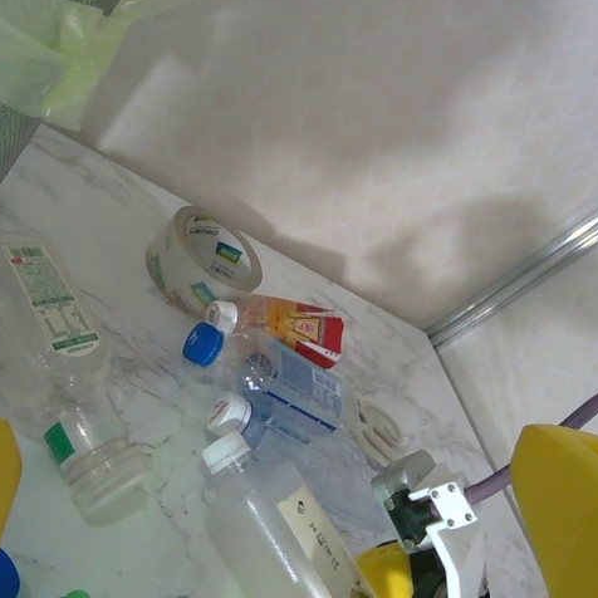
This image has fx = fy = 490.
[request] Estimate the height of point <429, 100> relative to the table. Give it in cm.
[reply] It's 25.3 centimeters up.
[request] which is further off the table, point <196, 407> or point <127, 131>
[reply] It's point <127, 131>.
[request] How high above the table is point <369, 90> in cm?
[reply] Its height is 21.9 centimeters.
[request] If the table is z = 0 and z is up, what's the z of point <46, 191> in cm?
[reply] It's 0.0 centimeters up.
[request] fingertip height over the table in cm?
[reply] I'd estimate 20.6 centimeters.
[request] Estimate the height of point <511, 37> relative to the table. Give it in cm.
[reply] Its height is 34.7 centimeters.
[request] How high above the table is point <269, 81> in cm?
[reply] Its height is 16.2 centimeters.
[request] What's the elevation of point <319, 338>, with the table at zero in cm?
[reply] It's 5.9 centimeters up.
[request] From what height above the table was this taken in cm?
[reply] The camera is at 26.9 centimeters.
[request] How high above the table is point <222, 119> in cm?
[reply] It's 10.2 centimeters up.
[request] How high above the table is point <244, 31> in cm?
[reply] It's 18.3 centimeters up.
